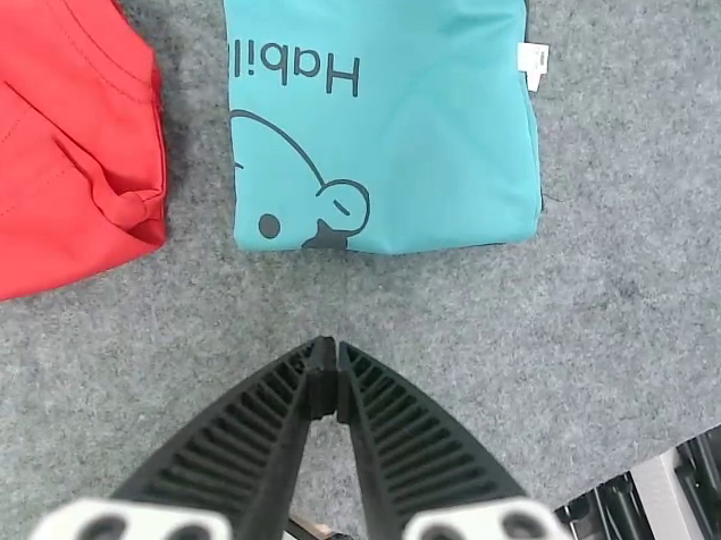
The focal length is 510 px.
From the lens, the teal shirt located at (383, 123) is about 25 cm away.
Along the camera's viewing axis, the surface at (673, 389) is 31 cm out.
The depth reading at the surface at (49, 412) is 25 cm.
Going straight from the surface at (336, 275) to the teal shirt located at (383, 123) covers 8 cm.
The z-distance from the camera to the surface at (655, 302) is 31 cm.
